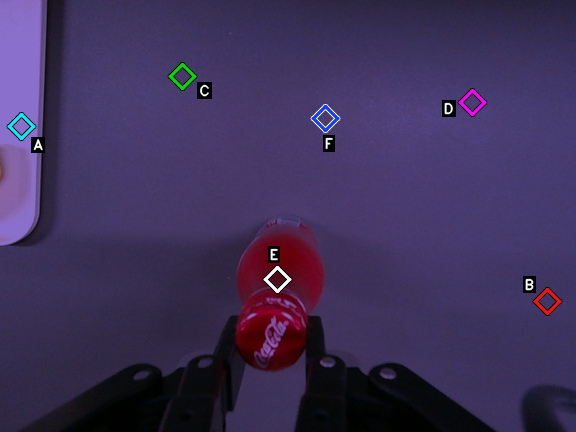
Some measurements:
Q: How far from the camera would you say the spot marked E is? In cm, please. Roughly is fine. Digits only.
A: 16
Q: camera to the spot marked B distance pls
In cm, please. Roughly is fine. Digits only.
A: 32
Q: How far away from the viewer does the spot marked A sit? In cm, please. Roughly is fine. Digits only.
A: 30
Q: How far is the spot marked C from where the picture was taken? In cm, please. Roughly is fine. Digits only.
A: 29
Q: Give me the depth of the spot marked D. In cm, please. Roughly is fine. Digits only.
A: 30
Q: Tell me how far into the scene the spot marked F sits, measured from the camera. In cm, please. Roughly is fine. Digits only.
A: 30
